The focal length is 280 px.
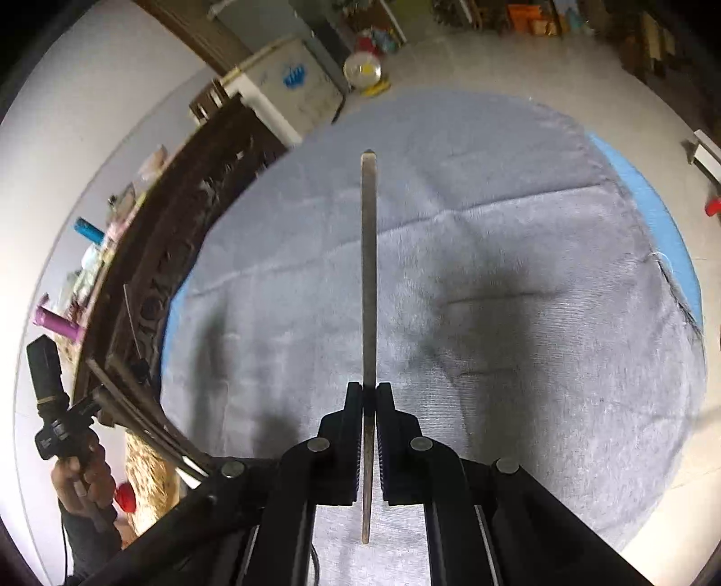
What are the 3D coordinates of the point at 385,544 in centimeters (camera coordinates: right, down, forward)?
(2.1, 22.4, 20.3)

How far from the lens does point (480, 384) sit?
229 millimetres

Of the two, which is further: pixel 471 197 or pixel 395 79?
pixel 395 79

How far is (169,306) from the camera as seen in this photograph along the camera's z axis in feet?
1.88

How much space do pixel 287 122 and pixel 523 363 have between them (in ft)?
6.06

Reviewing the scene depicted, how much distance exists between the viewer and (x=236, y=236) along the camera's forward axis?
1.772 feet

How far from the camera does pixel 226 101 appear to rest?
0.63 metres

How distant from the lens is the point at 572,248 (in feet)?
0.74

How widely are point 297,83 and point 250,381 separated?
2120 millimetres

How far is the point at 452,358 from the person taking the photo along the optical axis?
25.0cm

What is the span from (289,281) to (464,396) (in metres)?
0.29

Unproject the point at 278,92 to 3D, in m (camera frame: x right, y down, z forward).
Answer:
(-0.556, -1.452, 1.291)

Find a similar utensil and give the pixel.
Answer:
(368, 270)

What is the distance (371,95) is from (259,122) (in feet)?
5.58

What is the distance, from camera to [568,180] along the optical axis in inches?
9.78

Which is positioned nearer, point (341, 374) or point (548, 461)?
point (548, 461)

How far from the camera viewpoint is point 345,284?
345 mm

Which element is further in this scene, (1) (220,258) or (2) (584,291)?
(1) (220,258)
